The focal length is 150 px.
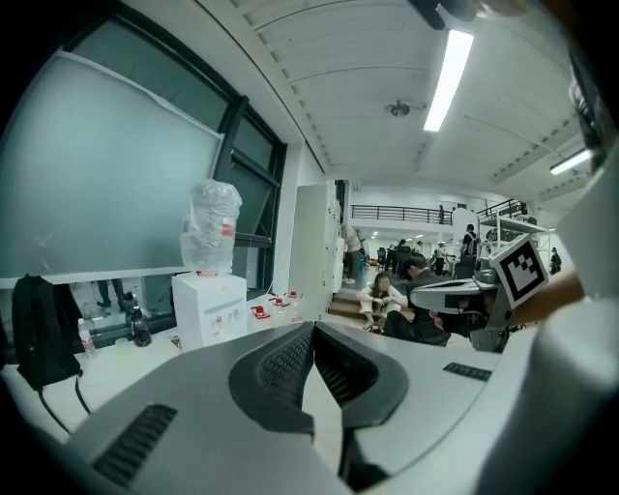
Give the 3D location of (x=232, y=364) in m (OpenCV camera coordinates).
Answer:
(-0.036, 0.053, 0.051)

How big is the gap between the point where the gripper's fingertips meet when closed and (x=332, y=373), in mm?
44

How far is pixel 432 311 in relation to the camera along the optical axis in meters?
0.175

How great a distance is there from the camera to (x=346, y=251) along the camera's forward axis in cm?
339.7

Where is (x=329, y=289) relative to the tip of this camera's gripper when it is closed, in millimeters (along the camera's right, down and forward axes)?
(275, 588, 2101)

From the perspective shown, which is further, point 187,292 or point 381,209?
point 381,209

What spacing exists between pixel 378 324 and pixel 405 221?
23.847 ft

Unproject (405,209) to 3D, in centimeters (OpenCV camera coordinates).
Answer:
(517.4, -213.6, 707.4)

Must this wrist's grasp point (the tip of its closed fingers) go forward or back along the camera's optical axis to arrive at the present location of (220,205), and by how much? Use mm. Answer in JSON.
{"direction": "forward", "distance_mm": 500}

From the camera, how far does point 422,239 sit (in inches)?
265.75

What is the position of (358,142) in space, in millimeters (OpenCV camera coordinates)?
(817, -1833, 2150)

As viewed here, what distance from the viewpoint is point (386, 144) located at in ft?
6.669

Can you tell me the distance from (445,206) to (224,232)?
9.056 m

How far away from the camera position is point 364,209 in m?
7.871

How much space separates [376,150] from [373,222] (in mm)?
5860

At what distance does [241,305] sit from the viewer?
0.755m

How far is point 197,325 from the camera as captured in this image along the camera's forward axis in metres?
0.504

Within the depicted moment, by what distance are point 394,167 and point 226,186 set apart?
3.250 metres

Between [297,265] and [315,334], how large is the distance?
173.2 cm

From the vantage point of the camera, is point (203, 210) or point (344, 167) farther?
point (344, 167)

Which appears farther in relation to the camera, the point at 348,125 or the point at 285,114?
the point at 348,125

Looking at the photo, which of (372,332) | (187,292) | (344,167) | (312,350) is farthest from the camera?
(344,167)

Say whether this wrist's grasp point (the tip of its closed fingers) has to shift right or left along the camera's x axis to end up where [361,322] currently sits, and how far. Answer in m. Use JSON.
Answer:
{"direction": "right", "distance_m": 0.761}

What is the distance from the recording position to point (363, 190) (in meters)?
7.785

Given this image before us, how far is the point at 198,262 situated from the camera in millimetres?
568

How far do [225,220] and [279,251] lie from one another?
127.7 cm

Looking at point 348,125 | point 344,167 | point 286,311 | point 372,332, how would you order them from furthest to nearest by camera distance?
point 344,167
point 348,125
point 372,332
point 286,311
